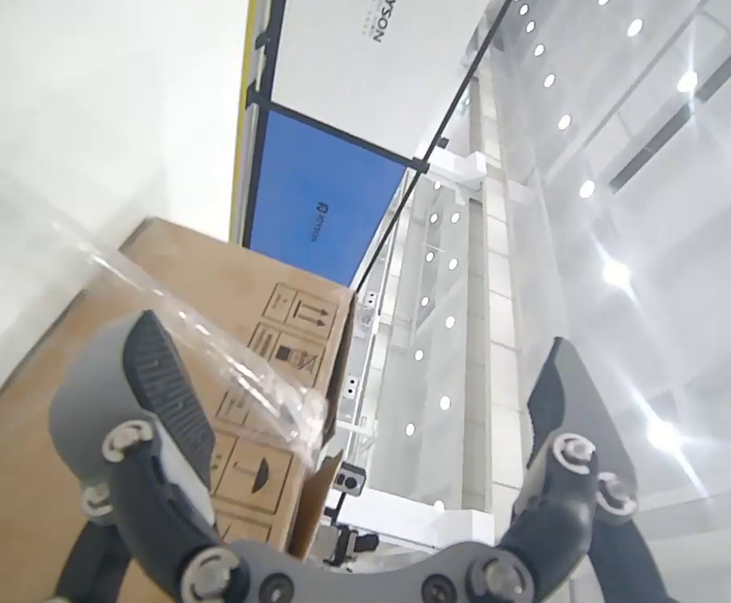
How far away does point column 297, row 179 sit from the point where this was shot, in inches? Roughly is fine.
108 in

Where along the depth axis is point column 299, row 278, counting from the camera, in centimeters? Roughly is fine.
29 cm

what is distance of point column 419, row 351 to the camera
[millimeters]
7802 mm

